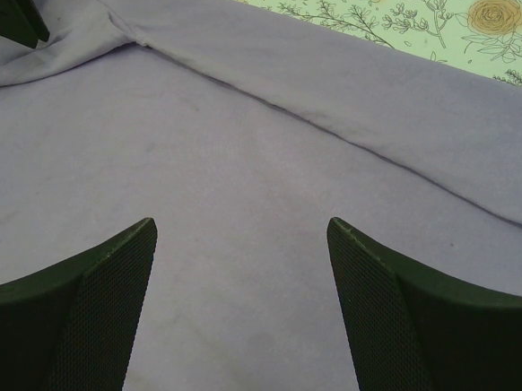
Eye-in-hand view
<question>How far left or right should I steer the arm to line up with the cloth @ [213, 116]?</question>
<answer>left: 0.028 m</answer>
<question>Determine the axial distance between the fingertips and the cloth.</question>
<answer>approximately 0.174 m</answer>
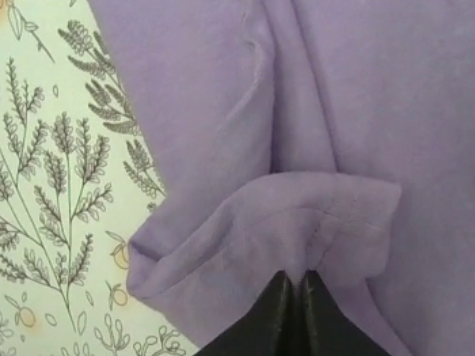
<question>How far left or right should I steer the arm to line up with the cloth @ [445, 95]?</question>
<answer>right: 0.040 m</answer>
<question>Determine the axial distance between the fingertips and the cloth.</question>
<answer>approximately 0.034 m</answer>
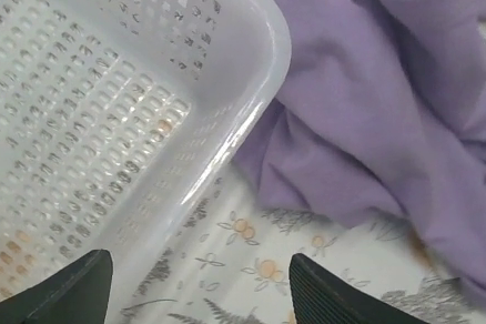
<question>How far left or right should I steer the arm to line up with the basket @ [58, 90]?</question>
<answer>left: 0.104 m</answer>
<question>Determine the axial distance between the fingertips and the cloth @ [388, 121].</question>
<answer>approximately 0.105 m</answer>
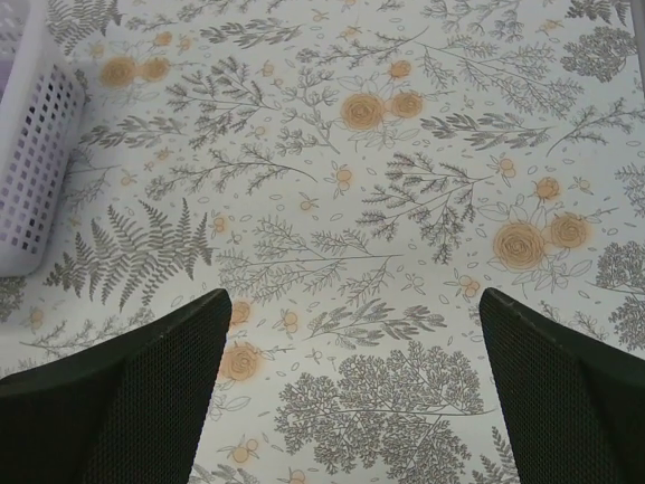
<question>How far left or right should I steer the arm to line up with the basket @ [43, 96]?</question>
<answer>left: 0.262 m</answer>
<question>Determine the axial distance between the fingertips and the basket.</question>
<answer>approximately 0.243 m</answer>
